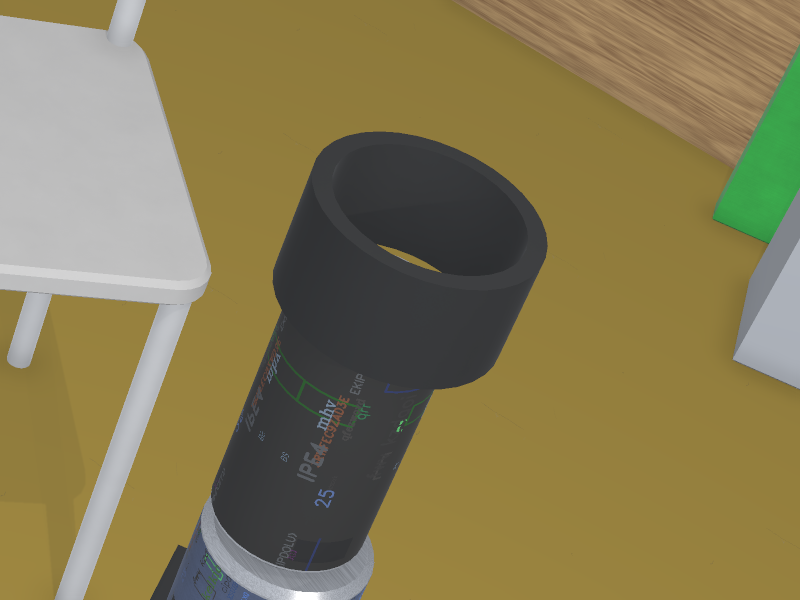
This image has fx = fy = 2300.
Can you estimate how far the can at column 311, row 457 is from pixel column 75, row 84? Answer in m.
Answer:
1.51
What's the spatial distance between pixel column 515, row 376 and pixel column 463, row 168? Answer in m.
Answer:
2.13
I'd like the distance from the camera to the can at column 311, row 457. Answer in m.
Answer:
0.88
